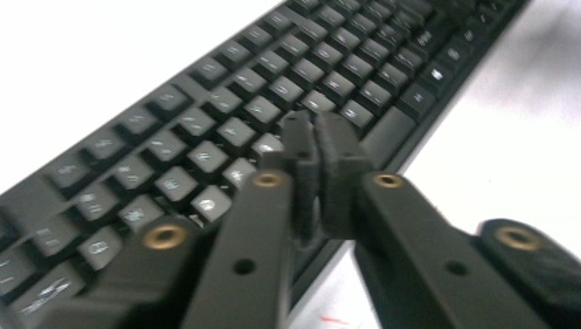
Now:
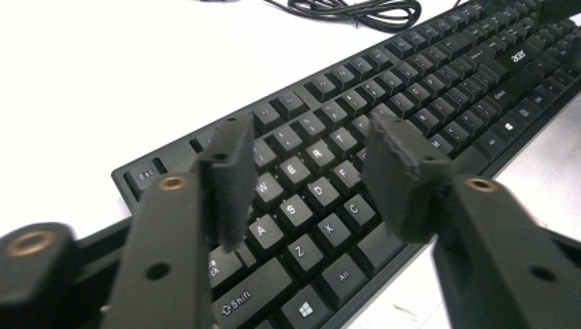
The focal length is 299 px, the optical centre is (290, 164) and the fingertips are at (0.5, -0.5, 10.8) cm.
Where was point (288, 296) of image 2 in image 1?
out of view
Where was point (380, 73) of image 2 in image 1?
[280, 39]
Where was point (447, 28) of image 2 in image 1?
out of view
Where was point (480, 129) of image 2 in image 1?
[403, 85]
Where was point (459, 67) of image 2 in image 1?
[375, 14]
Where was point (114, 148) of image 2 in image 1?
out of view
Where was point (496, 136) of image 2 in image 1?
[423, 89]
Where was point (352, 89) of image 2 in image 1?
[246, 67]
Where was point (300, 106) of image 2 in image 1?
[183, 101]
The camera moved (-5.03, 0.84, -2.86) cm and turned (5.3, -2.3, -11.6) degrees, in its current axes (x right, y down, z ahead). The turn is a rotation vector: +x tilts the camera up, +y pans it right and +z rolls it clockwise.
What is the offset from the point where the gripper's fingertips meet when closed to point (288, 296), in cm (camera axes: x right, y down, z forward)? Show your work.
Same point in image 1: out of view, so can't triangulate
Estimated depth: about 13.5 cm
Right of the camera = (x - centre x) * depth / focal length = (288 - 290) * 13.5 / 299 = -0.1 cm
Down from the camera = (y - centre y) * depth / focal length = (296 - 164) * 13.5 / 299 = 6.0 cm
Offset = (right, down, depth) - fingertips = (-0.1, 6.0, 13.5) - (0.5, -0.5, 10.8) = (-0.6, 6.5, 2.7) cm
Between the fingers? no
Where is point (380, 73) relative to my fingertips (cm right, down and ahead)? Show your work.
Same point in image 1: (280, 39)
Lens distortion: small
With the camera's turn undone = (280, 39) rotated by (-5.3, 2.3, 11.6) degrees = (314, 72)
Parallax in x = 314 - 380 = -66 px
Pixels from centre = 314 - 290 = 24 px
Depth = (focal length * move right - pixels from centre * move ahead) / parallax = (299 * (-5.03) - 24 * (-2.86)) / (-66) = (-1503.97 - (-68.64)) / (-66) = -1435.33 / (-66) = 21.7 cm
Right of the camera = (x - centre x) * depth / focal length = (380 - 290) * 21.7 / 299 = 6.5 cm
Down from the camera = (y - centre y) * depth / focal length = (73 - 164) * 21.7 / 299 = -6.6 cm
Offset = (right, down, depth) - fingertips = (6.5, -6.6, 21.7) - (0.5, -0.5, 10.8) = (6.0, -6.1, 10.9) cm
Between the fingers? no
